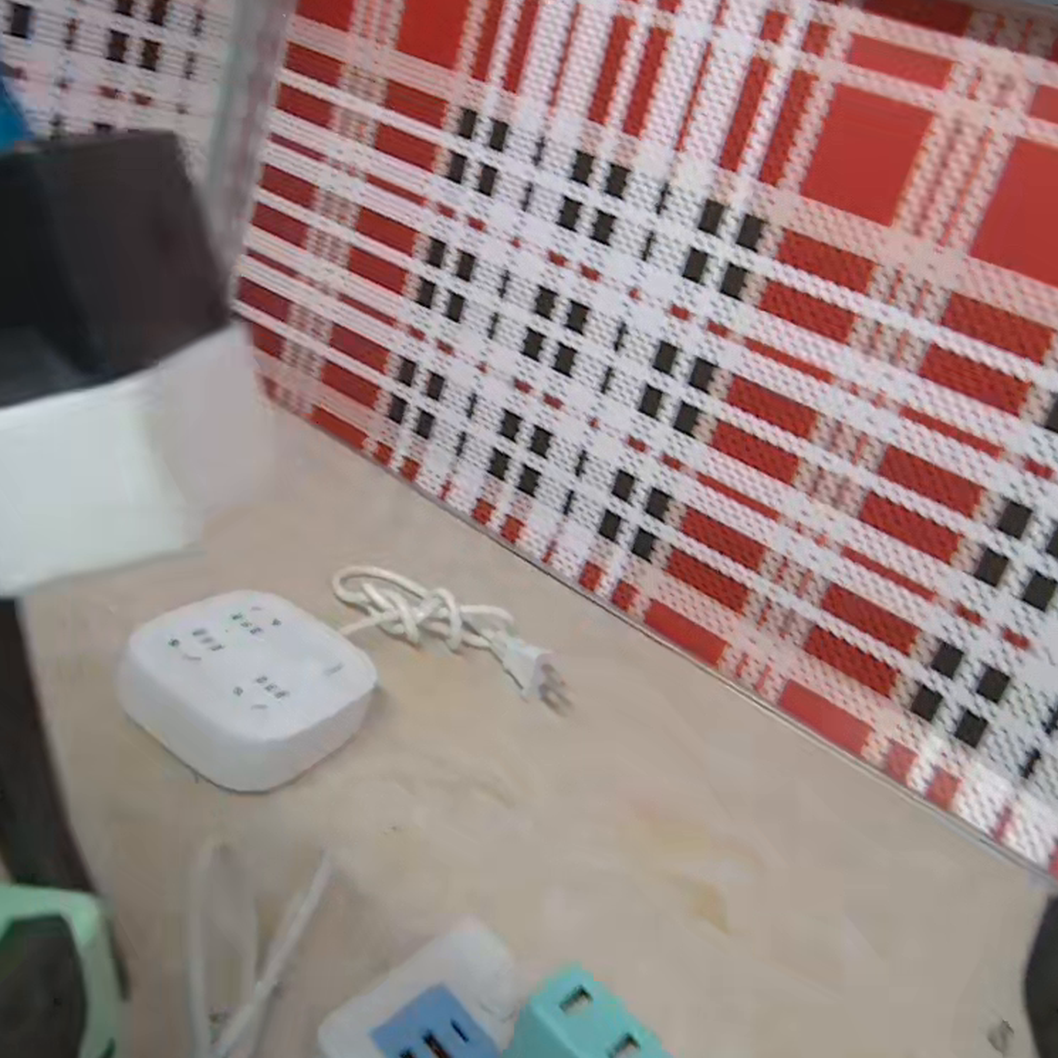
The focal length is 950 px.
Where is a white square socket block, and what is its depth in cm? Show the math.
Pixel: (246, 686)
Edges: (151, 620), (335, 748)
Apparent span = √((335 - 151)² + (748 - 620)²) = 224 px
Real span ≈ 10.5 cm
Distance from the camera = focal length · real span / apparent span = 950 · 10.5 / 224 = 44.5 cm
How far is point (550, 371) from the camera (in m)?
0.77
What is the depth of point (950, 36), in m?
0.59
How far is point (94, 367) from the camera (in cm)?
10.1
